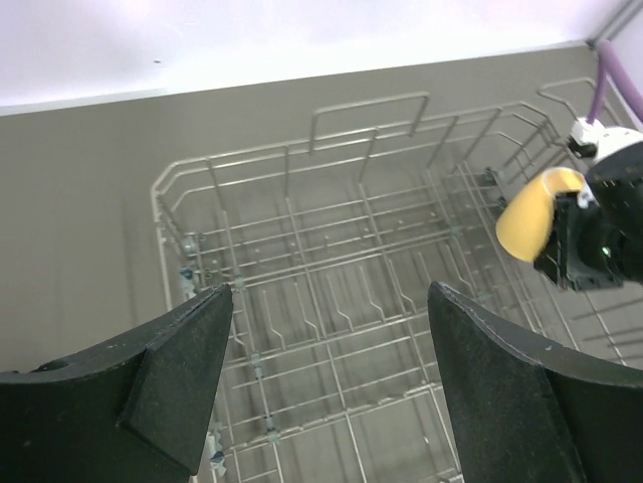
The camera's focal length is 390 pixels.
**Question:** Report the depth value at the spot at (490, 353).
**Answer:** approximately 90mm

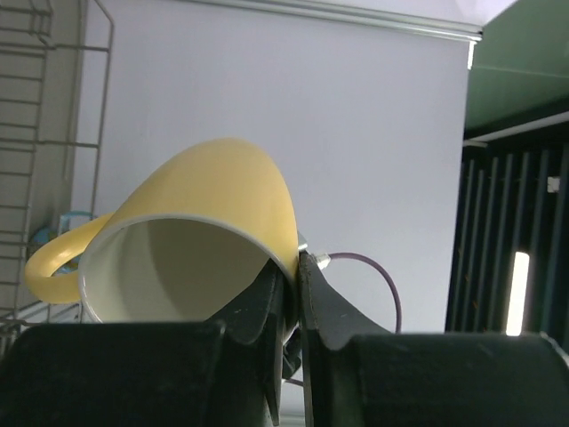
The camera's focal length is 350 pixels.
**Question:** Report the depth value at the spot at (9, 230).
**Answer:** approximately 595mm

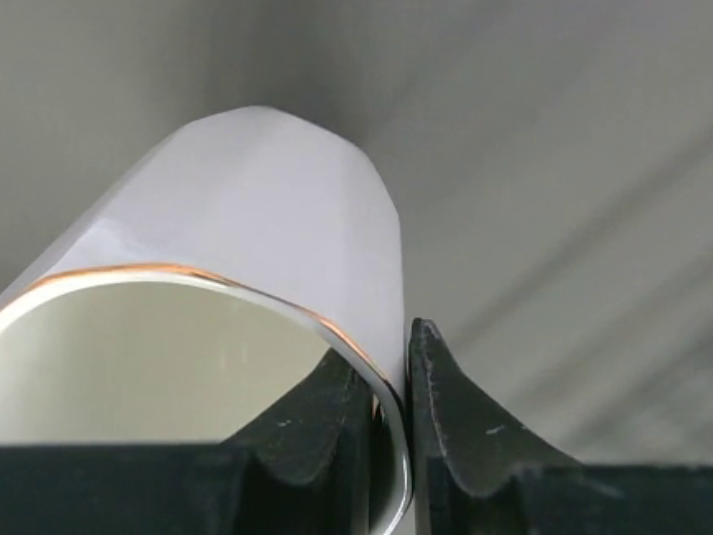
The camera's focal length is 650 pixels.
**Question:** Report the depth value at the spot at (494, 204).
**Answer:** approximately 234mm

